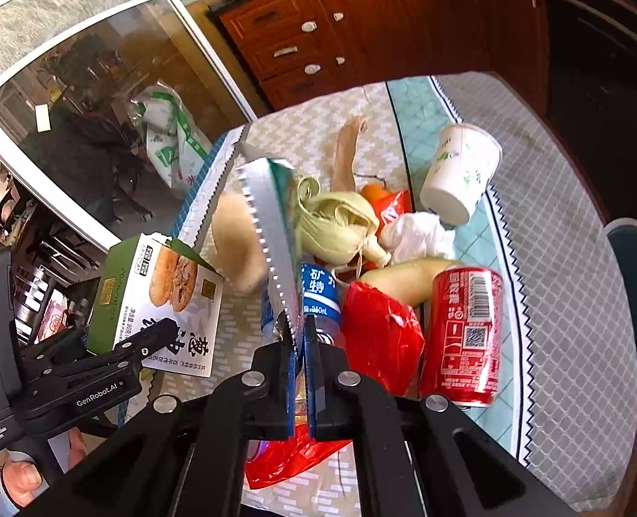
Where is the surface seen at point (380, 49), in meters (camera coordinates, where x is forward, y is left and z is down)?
(1.041, -0.313, -0.987)

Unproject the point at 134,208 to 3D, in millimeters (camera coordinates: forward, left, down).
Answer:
(1595, 1244, -341)

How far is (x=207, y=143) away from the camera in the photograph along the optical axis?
1.098 metres

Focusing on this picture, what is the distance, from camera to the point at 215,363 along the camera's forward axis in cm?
26.1

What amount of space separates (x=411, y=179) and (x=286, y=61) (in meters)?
1.240

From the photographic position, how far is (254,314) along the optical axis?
27.8 cm

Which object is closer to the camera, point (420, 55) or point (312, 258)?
point (312, 258)

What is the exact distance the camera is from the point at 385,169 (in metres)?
0.319

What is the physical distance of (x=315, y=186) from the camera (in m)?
0.219

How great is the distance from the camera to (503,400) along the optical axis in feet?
0.516

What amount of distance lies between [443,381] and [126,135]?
63.68 inches

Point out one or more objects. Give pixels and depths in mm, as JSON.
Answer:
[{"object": "red plastic bag", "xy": [376, 329], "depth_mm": 179}, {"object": "box", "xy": [156, 288], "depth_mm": 202}, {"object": "tissue", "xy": [418, 234], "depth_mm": 205}, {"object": "blue-labelled bottle", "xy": [320, 297], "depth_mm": 205}, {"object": "paper cup", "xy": [463, 173], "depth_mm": 211}, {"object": "red can", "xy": [463, 334], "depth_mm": 155}]

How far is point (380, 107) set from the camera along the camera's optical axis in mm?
393

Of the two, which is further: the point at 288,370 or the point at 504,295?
the point at 504,295

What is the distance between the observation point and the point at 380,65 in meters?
1.114

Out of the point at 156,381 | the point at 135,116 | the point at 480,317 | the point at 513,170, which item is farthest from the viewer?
the point at 135,116

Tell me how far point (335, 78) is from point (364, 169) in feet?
3.872

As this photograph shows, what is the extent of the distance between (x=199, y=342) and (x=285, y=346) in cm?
17.2
